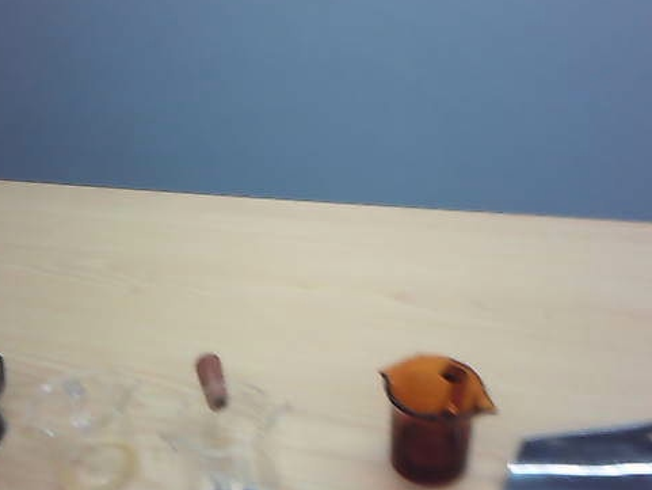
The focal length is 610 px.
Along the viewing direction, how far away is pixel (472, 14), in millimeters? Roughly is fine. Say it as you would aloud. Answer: One thousand one hundred fifty-five millimetres.
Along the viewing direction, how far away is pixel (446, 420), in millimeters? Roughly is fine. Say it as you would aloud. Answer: Three hundred fifty-two millimetres.
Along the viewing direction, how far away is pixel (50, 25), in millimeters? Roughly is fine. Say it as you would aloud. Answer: One thousand four hundred thirty-two millimetres.
